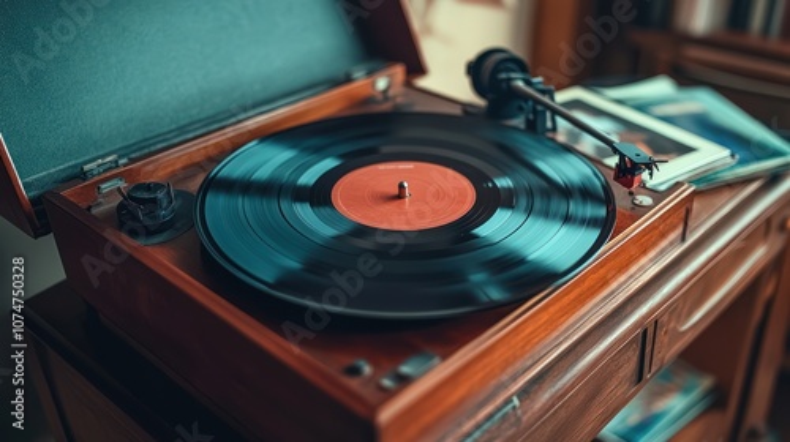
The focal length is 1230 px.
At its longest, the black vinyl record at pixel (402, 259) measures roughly 11 inches.
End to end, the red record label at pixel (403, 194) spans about 4 inches.
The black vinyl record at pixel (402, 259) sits 32 inches from the camera.
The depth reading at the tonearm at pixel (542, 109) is 39 inches.
